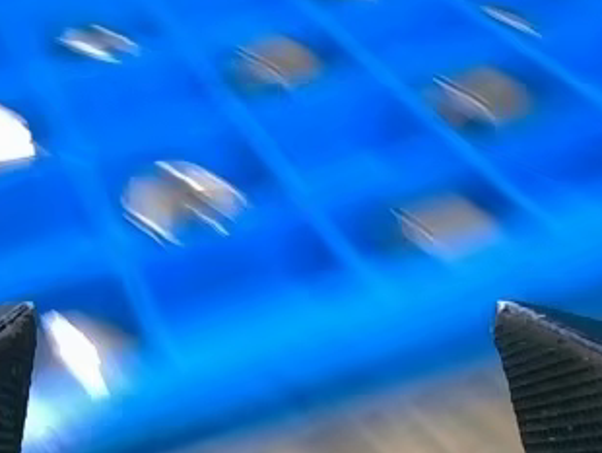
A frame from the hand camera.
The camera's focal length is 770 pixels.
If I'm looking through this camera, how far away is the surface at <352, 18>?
About 31.9 cm.
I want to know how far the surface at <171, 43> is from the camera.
28.7 cm or so.
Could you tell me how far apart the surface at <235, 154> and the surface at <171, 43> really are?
About 7.4 cm.
